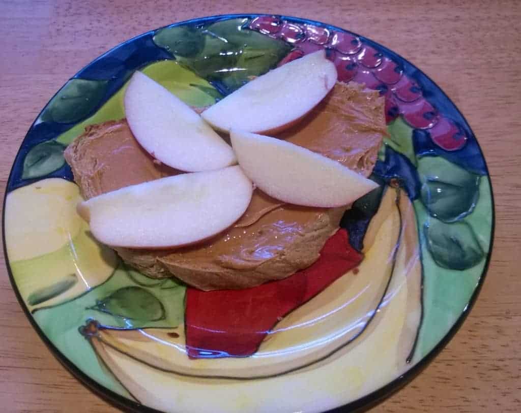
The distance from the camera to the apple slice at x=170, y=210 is 306 mm.
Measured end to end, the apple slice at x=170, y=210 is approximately 70 mm.
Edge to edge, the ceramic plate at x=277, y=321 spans 212 mm.
